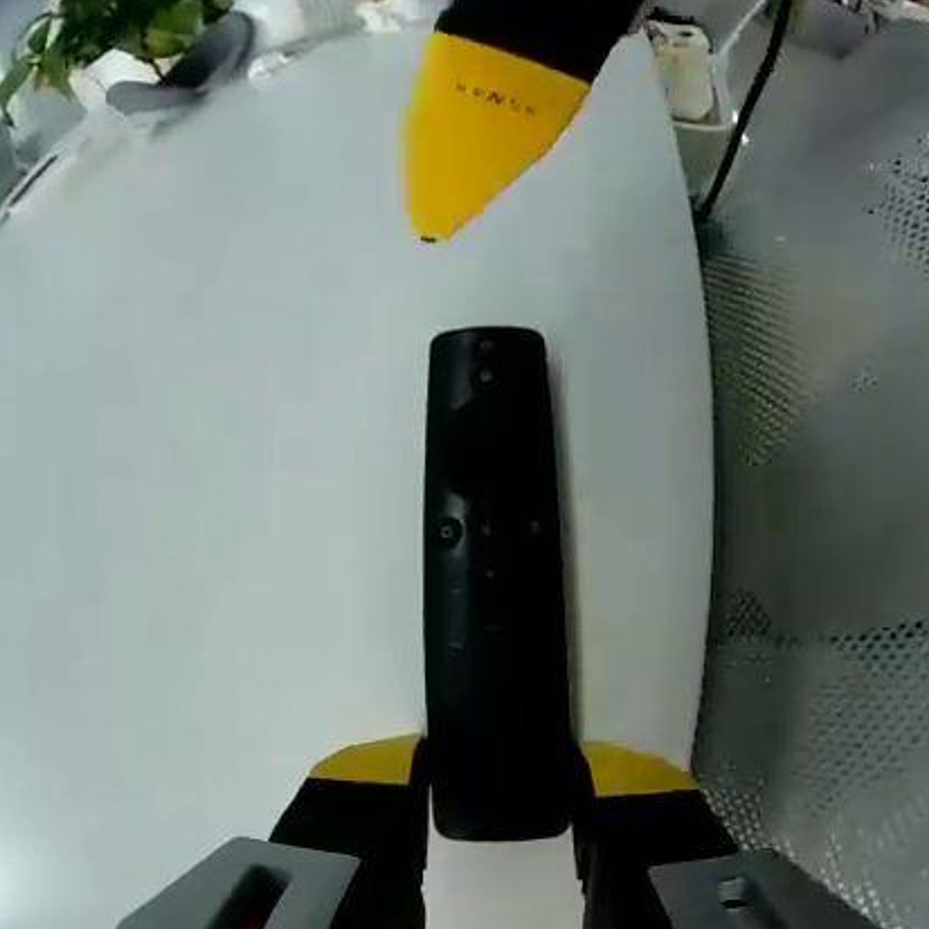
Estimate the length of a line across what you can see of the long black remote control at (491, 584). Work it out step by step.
Actual size ~ 3.5 cm
Endpoints: (425, 590), (564, 579)
Apparent size = sqrt((564 - 425)**2 + (590 - 579)**2) = 139 px
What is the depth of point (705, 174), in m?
0.190
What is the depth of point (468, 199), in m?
0.067
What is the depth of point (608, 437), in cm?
14.7
